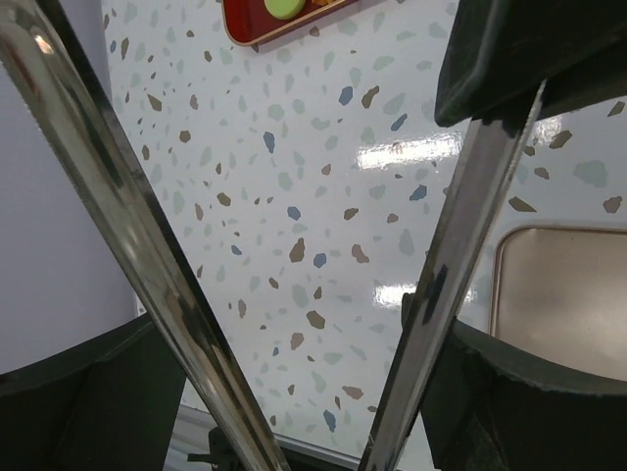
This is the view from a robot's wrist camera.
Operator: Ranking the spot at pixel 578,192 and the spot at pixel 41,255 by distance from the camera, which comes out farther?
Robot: The spot at pixel 41,255, by depth.
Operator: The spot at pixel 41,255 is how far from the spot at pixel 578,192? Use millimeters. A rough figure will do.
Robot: Around 564 mm, point to point.
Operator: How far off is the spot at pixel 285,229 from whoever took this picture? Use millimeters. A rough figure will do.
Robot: About 370 mm.
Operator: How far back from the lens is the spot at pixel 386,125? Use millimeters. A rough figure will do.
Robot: Depth: 306 mm.
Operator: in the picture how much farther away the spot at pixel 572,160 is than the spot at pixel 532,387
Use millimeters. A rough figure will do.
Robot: About 178 mm further away.
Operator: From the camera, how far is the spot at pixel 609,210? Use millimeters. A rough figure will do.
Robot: Depth: 235 mm.
